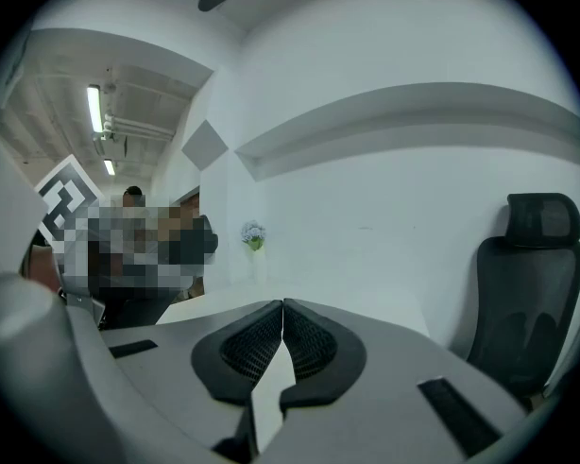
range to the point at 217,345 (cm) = 5.2
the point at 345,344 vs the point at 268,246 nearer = point at 345,344
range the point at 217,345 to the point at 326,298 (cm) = 56.1
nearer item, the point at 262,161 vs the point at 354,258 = point at 354,258
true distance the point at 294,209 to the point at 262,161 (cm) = 36.8
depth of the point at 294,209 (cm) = 66.4
